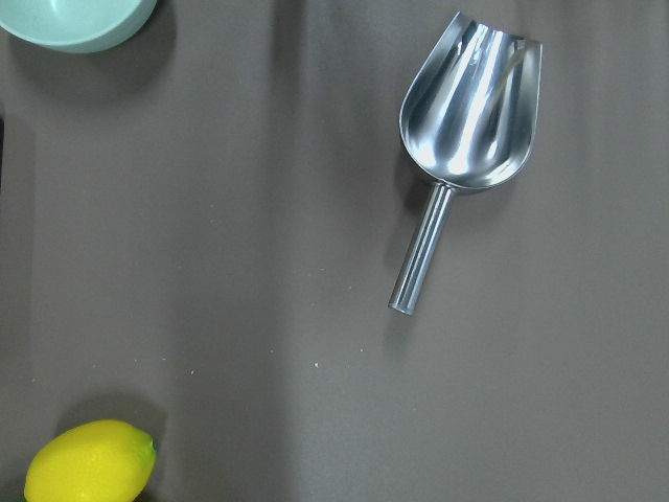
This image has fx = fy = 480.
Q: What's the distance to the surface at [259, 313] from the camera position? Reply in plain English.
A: Around 38.2 cm.
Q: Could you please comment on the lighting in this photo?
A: The lighting is fairly dim and soft, with blurry shadows and bright reflections on the metal.
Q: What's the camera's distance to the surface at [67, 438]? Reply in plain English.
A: 33.4 cm from the camera.
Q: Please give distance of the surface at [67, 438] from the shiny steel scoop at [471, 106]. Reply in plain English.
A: 37.7 cm or so.
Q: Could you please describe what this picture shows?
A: The picture shows a shiny metal scoop, a yellow lemon-like fruit and part of a pale aqua round container, all seen from above on a plain grey surface, with a sliver of something dark at the left edge.
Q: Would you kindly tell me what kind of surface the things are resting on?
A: They are resting on a plain, smooth grey surface with a few tiny specks.
